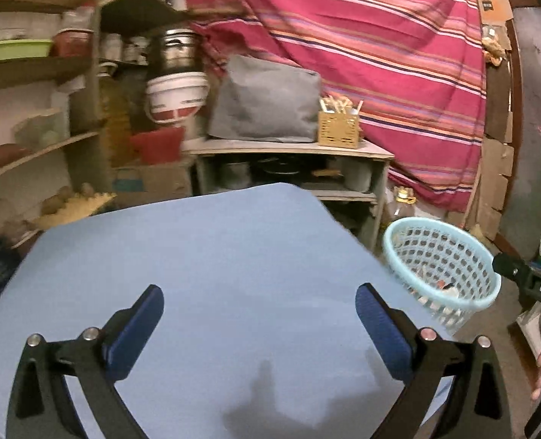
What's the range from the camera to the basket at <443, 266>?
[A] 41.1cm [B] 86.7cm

[A] 41.1cm

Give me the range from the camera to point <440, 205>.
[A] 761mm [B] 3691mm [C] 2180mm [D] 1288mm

[D] 1288mm

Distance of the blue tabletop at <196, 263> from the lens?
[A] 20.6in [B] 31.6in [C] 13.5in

[C] 13.5in

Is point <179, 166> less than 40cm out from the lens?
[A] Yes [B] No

[B] No

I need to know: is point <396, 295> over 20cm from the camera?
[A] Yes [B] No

[A] Yes

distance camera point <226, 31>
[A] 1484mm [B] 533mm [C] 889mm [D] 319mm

[C] 889mm

